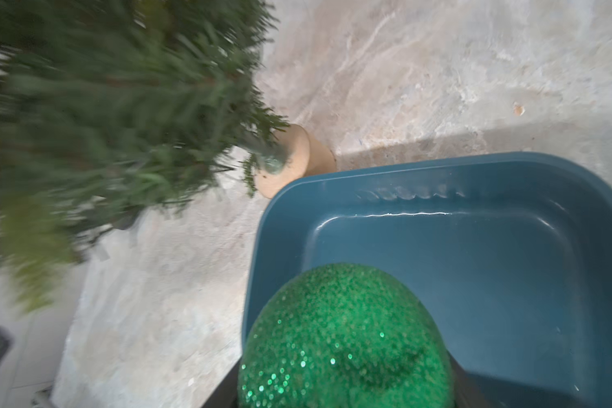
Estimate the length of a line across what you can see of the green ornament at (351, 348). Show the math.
Physical size ≈ 4.8 cm
Opposite edges: (245, 348), (445, 348)
Apparent size = 445 - 245 = 200 px
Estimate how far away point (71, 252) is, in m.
0.115
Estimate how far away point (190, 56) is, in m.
0.115
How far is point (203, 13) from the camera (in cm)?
13.7
